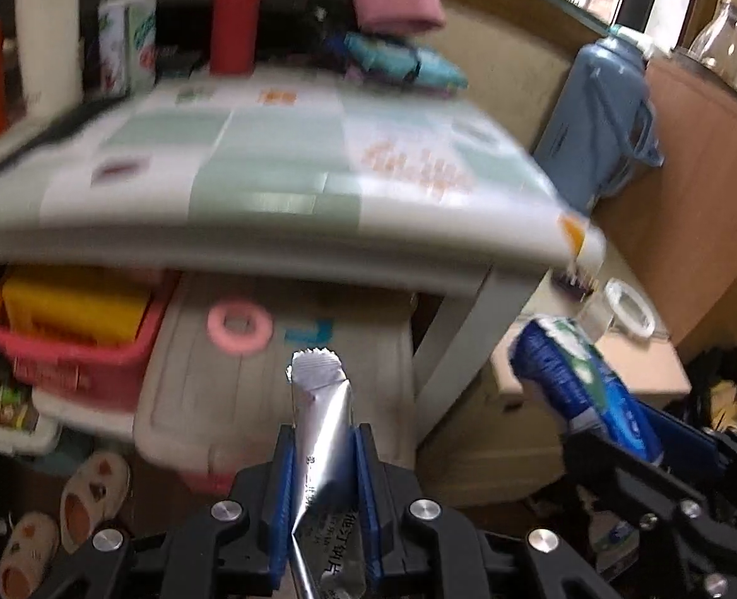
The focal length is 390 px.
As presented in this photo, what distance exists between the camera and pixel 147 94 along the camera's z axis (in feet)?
1.095

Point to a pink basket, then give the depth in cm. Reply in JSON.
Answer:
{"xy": [75, 346], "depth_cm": 30.7}

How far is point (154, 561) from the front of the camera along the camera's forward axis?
0.056 metres

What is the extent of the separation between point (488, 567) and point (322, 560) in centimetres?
4.5

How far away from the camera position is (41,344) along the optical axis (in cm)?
29.3

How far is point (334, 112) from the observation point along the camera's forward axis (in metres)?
0.350

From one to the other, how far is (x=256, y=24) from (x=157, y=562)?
0.519 meters

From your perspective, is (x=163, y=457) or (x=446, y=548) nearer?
(x=446, y=548)

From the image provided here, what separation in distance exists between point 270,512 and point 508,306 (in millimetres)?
280

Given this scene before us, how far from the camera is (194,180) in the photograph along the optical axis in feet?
0.673

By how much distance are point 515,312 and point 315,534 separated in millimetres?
277

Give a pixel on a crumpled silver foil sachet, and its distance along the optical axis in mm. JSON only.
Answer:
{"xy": [324, 421], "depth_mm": 109}

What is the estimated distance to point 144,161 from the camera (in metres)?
0.217

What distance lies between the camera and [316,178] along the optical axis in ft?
0.741

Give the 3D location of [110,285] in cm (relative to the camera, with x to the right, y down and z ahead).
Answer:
(-27.0, -2.1, 34.7)

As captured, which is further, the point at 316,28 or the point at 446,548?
the point at 316,28

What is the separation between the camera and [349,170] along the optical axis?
0.812 ft

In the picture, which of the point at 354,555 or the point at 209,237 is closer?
the point at 354,555

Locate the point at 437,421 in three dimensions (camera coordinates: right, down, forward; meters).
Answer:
(0.086, 0.145, 0.451)
